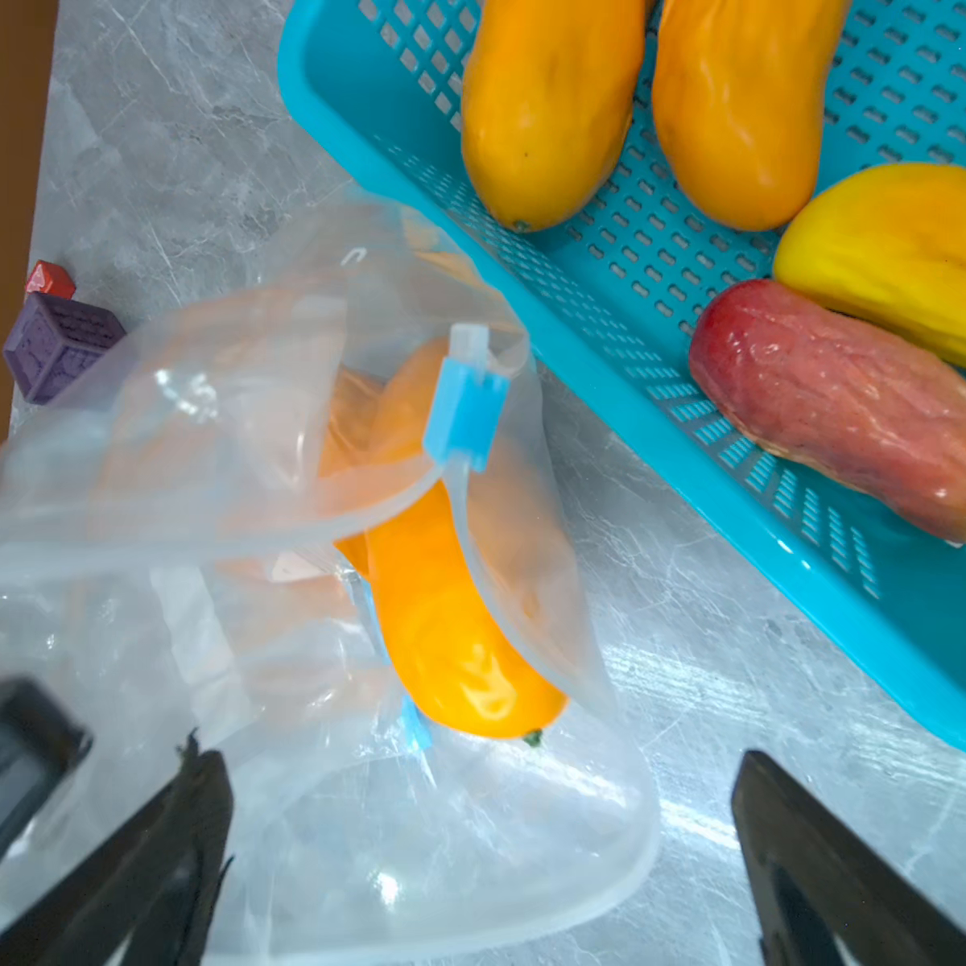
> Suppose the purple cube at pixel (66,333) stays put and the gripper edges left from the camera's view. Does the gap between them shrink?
yes
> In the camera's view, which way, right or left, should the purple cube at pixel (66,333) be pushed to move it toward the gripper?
right
